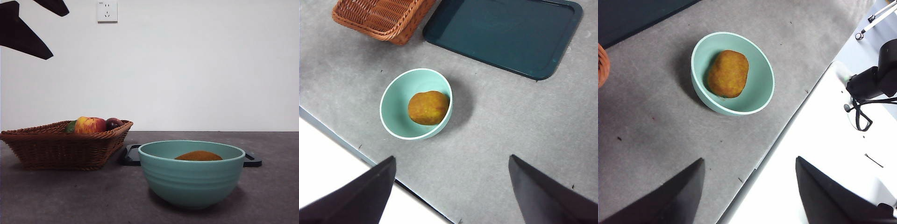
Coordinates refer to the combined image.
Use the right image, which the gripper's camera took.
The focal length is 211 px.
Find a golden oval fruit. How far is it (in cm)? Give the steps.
Pixel: (729, 72)
Edges: (721, 96), (734, 50)
Size in pixels = sqrt((734 - 721)**2 + (96 - 50)**2) = 48 px
Real size ~ 6.8 cm
Distance from the camera = focal length * real size / size in pixels = 211 * 6.8 / 48 = 29.9 cm
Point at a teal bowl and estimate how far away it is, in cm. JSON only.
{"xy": [761, 81], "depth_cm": 32.2}
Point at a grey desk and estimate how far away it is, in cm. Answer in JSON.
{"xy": [654, 116], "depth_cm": 26.8}
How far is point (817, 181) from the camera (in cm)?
9.1
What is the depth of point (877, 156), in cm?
45.5
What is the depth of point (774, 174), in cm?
32.2
